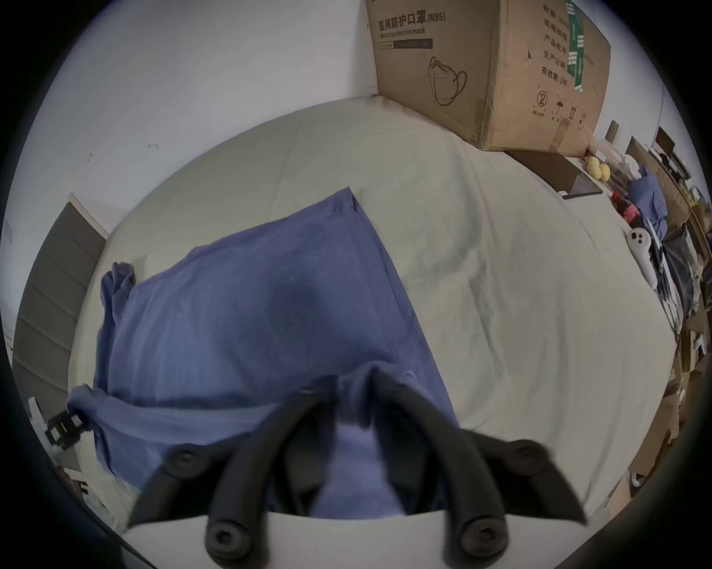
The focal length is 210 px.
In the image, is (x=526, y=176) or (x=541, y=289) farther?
(x=526, y=176)

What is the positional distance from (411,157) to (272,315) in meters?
0.313

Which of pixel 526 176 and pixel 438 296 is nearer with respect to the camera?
pixel 438 296

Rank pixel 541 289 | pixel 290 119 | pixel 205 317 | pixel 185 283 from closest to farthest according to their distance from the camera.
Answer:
pixel 541 289 → pixel 205 317 → pixel 185 283 → pixel 290 119

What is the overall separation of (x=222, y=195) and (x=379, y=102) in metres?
0.577

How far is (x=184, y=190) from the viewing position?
41.1 centimetres

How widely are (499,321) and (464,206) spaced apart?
15.1 centimetres

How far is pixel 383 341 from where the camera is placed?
0.168 meters

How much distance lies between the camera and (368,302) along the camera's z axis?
18.6 centimetres

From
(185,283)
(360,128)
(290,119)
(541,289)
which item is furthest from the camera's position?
(290,119)

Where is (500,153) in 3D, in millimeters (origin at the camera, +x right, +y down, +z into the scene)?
(288, -264, 302)

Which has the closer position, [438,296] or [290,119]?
[438,296]

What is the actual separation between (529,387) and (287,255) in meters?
0.275

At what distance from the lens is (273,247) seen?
23.4 centimetres

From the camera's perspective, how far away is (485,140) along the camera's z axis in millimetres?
296

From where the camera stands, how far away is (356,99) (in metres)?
0.573

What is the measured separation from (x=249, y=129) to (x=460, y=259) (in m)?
0.829

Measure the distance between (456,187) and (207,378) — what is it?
0.379 m

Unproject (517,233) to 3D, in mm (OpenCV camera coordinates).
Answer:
(198, -63, 204)

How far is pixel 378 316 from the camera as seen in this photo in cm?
17.9

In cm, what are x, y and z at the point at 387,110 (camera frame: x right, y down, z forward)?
(8.9, -48.9, 45.5)

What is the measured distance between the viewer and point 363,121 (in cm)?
41.7

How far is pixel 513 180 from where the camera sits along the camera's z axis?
255 mm
